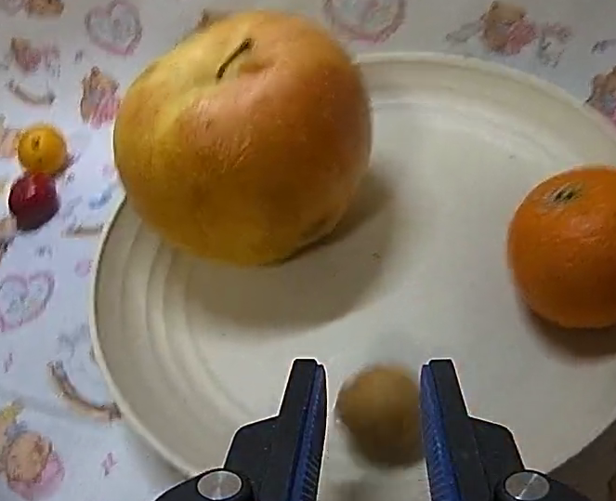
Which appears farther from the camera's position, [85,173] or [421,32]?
[85,173]

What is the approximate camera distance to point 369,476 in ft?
0.460

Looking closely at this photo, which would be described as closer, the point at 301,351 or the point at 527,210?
the point at 527,210

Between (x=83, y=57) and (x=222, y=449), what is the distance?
0.746 feet

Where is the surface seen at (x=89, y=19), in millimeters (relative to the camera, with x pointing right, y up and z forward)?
(-115, 116, 262)

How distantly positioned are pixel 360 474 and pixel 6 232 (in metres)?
0.209

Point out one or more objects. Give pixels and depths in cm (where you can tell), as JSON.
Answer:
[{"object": "cream plate", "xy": [465, 123], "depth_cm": 22.4}, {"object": "small brown fruit", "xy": [380, 414]}, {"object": "mandarin", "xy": [590, 243], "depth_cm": 13.6}, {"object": "large yellow-orange apple", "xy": [245, 136], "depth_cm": 14.8}]

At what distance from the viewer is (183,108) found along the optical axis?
0.151 m

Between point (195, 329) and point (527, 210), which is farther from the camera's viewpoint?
point (195, 329)

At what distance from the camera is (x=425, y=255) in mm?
190

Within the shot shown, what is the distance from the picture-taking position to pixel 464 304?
175 millimetres

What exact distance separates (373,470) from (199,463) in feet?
0.148

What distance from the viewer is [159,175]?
15.6 centimetres

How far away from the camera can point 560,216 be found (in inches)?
5.66

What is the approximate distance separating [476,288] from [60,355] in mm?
151

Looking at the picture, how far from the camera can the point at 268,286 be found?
19.5 centimetres

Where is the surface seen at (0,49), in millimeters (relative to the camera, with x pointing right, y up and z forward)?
(-185, 115, 288)

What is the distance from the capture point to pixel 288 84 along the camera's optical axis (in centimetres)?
15.0
